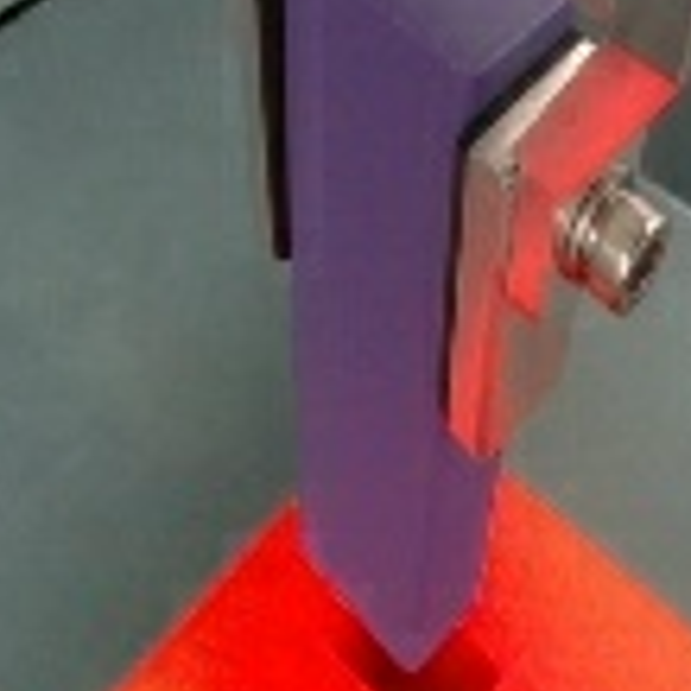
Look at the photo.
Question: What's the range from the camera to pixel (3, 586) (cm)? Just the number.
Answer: 29.7

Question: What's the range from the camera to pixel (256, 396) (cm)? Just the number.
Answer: 34.0

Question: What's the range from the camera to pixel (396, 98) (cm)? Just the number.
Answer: 13.4

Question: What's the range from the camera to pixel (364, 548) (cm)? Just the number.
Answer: 19.1

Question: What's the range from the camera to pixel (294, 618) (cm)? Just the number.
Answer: 23.4

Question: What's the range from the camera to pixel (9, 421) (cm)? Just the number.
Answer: 33.2

